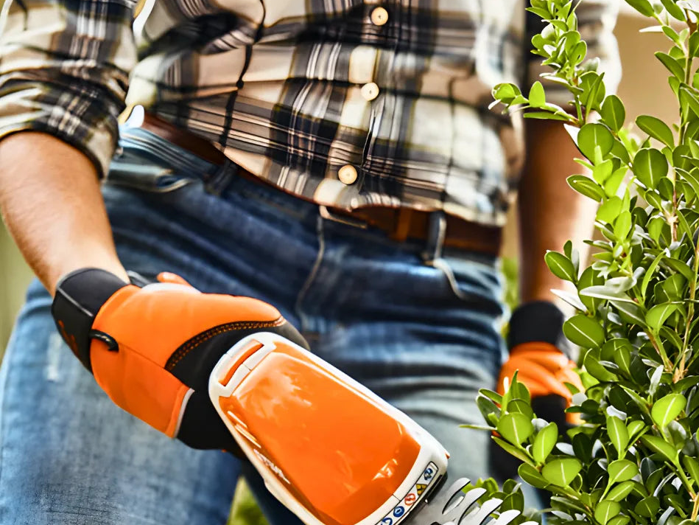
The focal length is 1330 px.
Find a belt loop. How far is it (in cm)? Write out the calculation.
Location: (434, 236)
Edge pixels: (430, 263), (440, 209)
Size in pixels = √((440 − 430)² + (263 − 209)²) = 55 px
Real size ≈ 4.5 cm
Depth = focal length × real size / size in pixels = 1330 × 4.5 / 55 = 108.8 cm
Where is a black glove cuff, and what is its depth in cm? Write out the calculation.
Location: (82, 306)
Edge pixels: (70, 347), (93, 267)
Size in pixels = √((93 − 70)² + (347 − 267)²) = 83 px
Real size ≈ 6.1 cm
Depth = focal length × real size / size in pixels = 1330 × 6.1 / 83 = 97.7 cm
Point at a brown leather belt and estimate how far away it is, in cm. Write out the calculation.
Location: (363, 214)
Edge pixels: (132, 124), (499, 252)
Size in pixels = √((499 − 132)² + (252 − 124)²) = 389 px
Real size ≈ 30.9 cm
Depth = focal length × real size / size in pixels = 1330 × 30.9 / 389 = 105.6 cm
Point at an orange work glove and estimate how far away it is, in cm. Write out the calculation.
Location: (158, 346)
Edge pixels: (54, 300), (305, 346)
Size in pixels = √((305 − 54)² + (346 − 300)²) = 255 px
Real size ≈ 18.0 cm
Depth = focal length × real size / size in pixels = 1330 × 18.0 / 255 = 93.9 cm
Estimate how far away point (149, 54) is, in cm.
101.1
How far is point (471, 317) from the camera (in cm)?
111.9
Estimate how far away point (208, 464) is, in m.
1.05
